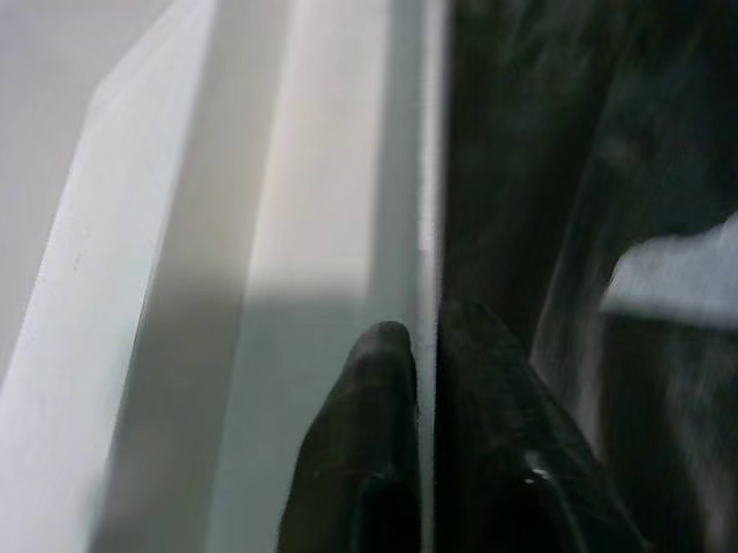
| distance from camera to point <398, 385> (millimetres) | 70 |
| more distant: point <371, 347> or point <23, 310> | point <23, 310> |
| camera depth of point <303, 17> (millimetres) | 204 |
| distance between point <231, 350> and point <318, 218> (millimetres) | 54 |
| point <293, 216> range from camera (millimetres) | 172 |
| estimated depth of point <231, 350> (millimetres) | 153 |
